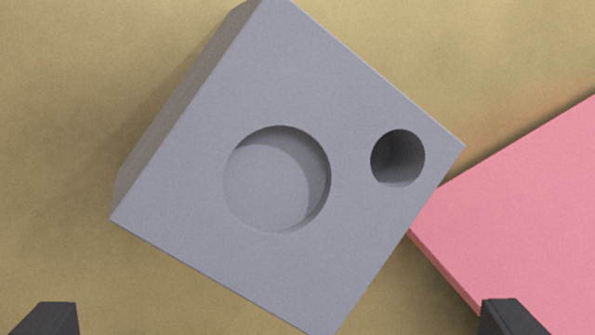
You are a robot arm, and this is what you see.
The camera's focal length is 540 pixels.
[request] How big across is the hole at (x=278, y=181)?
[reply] approx. 3.1 centimetres
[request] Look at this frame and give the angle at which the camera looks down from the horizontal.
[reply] approx. 71°
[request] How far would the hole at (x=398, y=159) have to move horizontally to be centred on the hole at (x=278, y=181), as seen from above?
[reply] approx. 3.6 centimetres
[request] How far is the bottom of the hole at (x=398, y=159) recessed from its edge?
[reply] approx. 2.3 centimetres
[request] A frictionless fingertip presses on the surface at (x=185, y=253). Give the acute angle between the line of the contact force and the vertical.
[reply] approx. 0°
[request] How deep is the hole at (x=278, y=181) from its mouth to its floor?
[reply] approx. 0.5 centimetres
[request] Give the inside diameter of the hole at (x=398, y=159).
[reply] approx. 1.8 centimetres
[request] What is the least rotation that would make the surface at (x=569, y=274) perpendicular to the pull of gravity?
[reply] approx. 60°
